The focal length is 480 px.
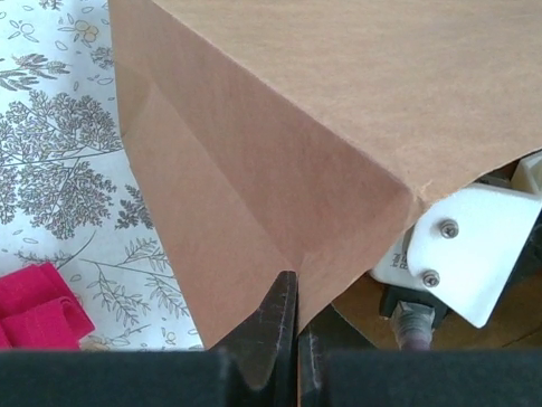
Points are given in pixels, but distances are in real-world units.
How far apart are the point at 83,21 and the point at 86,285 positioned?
0.198 meters

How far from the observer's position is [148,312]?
1.172 ft

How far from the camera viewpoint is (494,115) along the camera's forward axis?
107 millimetres

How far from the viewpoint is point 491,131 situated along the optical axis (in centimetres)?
10.0

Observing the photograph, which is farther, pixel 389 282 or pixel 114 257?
pixel 114 257

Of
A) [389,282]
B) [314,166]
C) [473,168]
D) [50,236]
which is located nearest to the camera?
[473,168]

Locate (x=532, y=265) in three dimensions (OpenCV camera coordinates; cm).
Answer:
(11.5, 2.7, 20.2)

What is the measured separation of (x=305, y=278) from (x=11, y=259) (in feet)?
0.927

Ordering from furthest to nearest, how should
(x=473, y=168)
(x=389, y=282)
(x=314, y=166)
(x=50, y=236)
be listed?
(x=50, y=236) → (x=389, y=282) → (x=314, y=166) → (x=473, y=168)

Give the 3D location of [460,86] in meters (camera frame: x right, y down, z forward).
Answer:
(0.049, -0.030, 0.122)

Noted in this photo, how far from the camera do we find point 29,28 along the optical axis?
36.4 centimetres

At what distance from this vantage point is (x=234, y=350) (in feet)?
0.276

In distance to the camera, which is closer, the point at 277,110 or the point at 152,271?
the point at 277,110

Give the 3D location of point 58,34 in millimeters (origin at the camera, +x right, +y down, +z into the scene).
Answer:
(-157, -125, 370)

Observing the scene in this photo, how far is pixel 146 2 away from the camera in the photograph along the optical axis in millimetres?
214

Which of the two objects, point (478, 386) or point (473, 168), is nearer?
point (478, 386)

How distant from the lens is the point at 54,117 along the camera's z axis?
0.359 metres

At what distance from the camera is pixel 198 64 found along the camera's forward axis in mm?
167

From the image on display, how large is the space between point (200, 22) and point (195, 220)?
73 mm

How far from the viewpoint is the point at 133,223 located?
365 millimetres

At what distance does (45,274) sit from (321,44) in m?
0.258

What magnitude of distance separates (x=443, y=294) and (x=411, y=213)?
0.077m

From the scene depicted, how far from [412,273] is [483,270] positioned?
2.2cm
